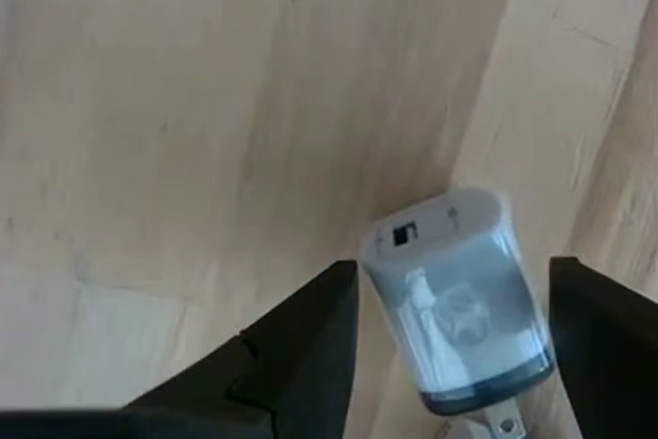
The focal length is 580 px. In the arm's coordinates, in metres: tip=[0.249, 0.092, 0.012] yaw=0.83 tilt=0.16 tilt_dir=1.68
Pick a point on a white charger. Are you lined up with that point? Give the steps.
White charger: pixel (446, 300)
Where the gripper would land: (466, 288)
Gap right in the image ~ -0.004 m
Gap up in the image ~ -0.003 m
Image right, in the arm's axes = (cos(yaw), sin(yaw)) = (cos(0.83), sin(0.83)) = (0.675, 0.738)
Image up, in the arm's axes = (-sin(yaw), cos(yaw)) = (-0.738, 0.675)
Move = gap right * image right + gap up * image up = -0.004 * (0.675, 0.738) + (-0.003) * (-0.738, 0.675) = (0.000, -0.005) m
Goal = tip + move = (0.249, 0.092) + (0.000, -0.005) = (0.249, 0.087) m
Distance to move = sqrt(0.000**2 + (-0.005)**2) = 0.005 m
Lined up (within 0.02 m)? 0.005 < 0.02, so yes
